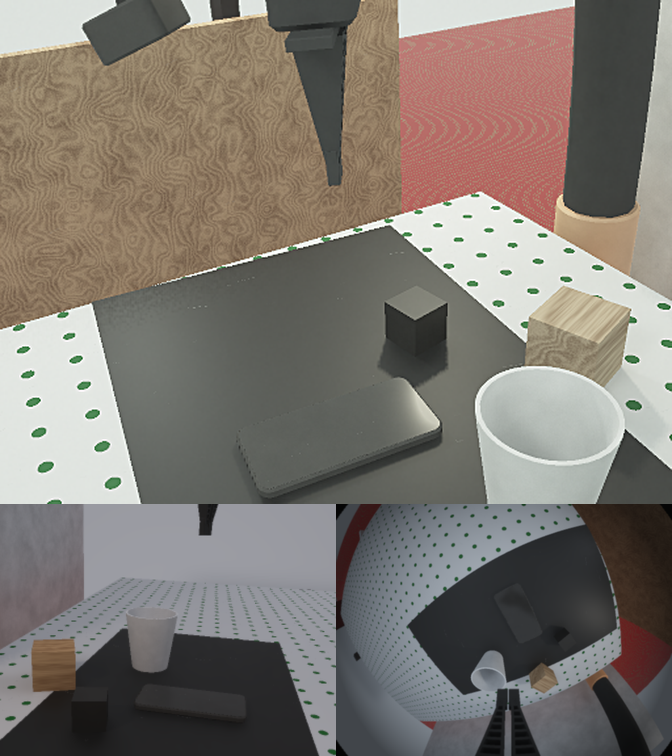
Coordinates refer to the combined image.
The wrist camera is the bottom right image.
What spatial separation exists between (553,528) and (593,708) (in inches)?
26.30

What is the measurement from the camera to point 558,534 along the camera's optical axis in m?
0.222

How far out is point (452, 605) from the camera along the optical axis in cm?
30.4

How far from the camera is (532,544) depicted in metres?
0.238

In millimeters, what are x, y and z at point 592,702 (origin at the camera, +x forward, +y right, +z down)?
(395, 402, 328)

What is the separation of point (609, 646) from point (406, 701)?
3.676 feet

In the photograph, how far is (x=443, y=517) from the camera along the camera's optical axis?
0.687 feet

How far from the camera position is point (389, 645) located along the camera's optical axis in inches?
14.79

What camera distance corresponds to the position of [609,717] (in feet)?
0.730

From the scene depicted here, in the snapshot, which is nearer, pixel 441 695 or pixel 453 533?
pixel 453 533

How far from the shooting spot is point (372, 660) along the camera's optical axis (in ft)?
1.455

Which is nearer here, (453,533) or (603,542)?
(453,533)

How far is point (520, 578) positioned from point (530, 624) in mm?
115

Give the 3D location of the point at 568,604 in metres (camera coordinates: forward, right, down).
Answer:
(0.287, 0.167, -0.067)

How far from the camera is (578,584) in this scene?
0.873ft

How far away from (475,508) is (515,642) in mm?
376

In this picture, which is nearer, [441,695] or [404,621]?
[404,621]
